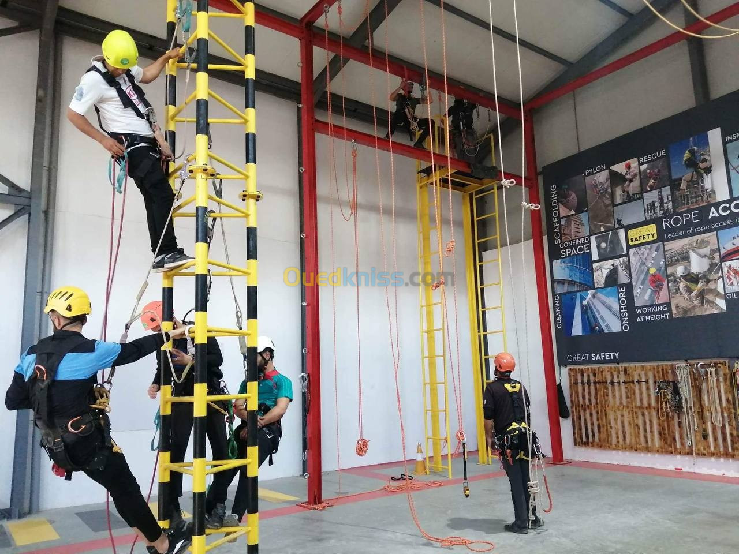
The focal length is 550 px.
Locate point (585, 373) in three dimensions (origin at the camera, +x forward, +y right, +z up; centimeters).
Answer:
(893, 349, -156)

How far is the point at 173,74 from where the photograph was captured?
12.5 feet

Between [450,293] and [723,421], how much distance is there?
4711 millimetres

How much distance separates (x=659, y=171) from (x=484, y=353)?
4415 millimetres

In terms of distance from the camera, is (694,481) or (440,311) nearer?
(694,481)

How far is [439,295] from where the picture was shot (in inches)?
389

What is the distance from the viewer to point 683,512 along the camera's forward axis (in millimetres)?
5477

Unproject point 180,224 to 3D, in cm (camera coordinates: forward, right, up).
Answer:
(753, -257, 71)

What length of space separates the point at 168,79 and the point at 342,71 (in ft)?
18.2

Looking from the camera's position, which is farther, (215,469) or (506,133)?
(506,133)

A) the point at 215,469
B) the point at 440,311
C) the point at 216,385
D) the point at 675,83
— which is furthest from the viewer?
the point at 440,311

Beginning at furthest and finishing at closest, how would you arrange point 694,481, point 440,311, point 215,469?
point 440,311 → point 694,481 → point 215,469

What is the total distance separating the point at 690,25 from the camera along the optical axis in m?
7.78

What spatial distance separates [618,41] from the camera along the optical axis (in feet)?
29.3

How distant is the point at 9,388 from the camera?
3.21 metres

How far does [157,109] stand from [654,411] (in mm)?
8235

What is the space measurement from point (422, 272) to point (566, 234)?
255 cm

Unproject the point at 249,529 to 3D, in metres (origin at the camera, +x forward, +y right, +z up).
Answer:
(3.15, -0.68, -1.44)

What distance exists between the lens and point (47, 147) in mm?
6707

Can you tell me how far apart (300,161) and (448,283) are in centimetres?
367

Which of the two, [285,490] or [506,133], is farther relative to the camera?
[506,133]

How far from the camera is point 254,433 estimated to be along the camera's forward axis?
128 inches

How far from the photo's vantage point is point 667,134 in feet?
26.5
